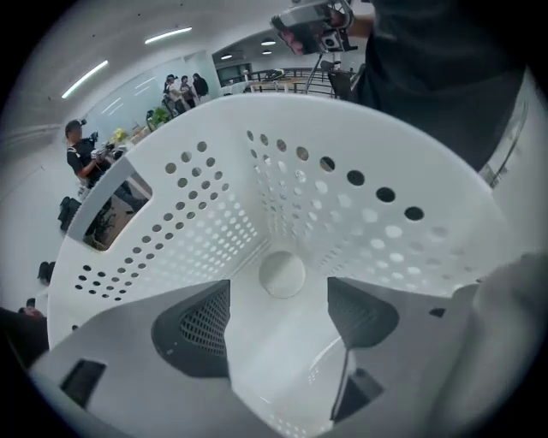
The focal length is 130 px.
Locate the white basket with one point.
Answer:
(205, 188)

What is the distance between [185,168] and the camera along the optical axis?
0.10 metres

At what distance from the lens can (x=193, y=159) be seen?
0.10 meters

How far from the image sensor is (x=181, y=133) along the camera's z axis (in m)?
0.08

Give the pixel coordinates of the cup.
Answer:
(282, 273)
